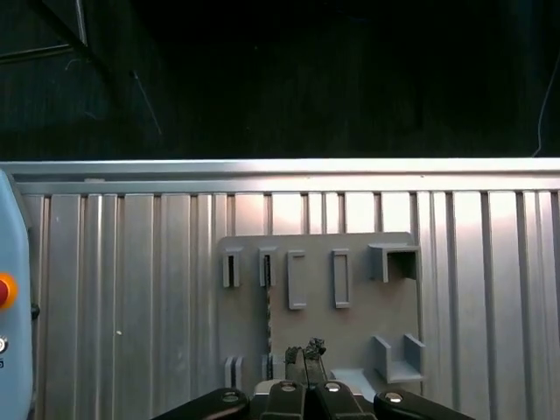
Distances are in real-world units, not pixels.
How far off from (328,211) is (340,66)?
102.2 centimetres

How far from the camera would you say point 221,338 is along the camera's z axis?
1.181ft

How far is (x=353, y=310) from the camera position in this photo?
0.363m

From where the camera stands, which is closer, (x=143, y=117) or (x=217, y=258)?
(x=217, y=258)

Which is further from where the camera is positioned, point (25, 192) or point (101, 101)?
point (101, 101)

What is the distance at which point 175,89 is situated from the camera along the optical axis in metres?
1.218

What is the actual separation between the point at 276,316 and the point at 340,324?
68 millimetres

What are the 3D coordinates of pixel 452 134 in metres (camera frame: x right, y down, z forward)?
(0.618, -0.286, 1.223)

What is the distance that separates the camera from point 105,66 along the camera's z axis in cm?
122.3

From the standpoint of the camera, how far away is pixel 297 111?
3.998 feet

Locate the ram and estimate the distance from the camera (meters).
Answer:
(268, 315), 0.356 meters

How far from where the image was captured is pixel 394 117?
1.224 metres

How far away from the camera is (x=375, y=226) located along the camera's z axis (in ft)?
1.230

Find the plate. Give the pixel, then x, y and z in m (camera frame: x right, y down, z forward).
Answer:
(358, 328), at (0.083, 0.119, 0.362)

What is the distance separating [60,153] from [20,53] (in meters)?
0.318

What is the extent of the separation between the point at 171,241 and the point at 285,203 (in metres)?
0.128

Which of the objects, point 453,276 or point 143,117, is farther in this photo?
point 143,117

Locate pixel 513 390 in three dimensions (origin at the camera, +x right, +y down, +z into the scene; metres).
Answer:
(0.250, 0.187, 0.365)

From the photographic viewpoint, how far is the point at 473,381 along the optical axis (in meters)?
0.365
